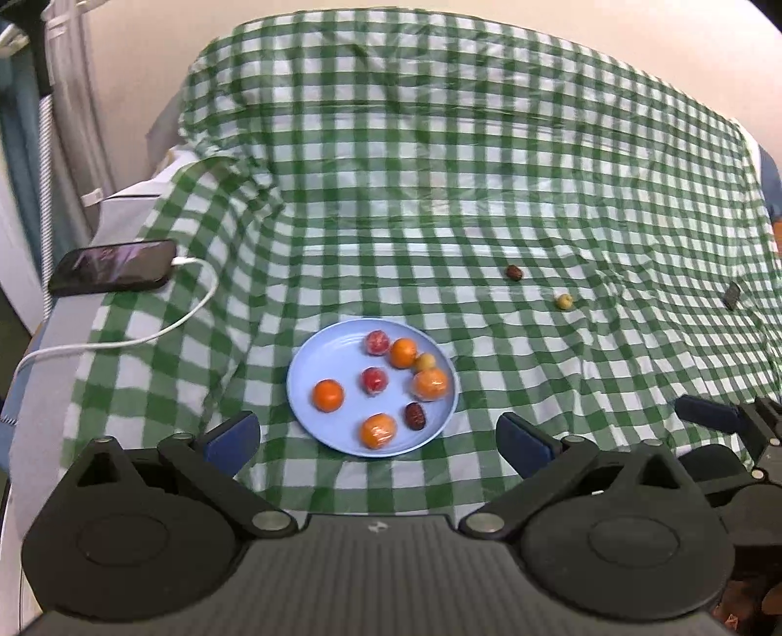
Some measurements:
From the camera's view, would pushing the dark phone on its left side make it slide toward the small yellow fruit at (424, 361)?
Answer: Yes
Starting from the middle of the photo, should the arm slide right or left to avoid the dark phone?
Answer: Right
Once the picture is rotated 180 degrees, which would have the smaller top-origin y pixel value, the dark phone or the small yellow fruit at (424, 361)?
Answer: The small yellow fruit
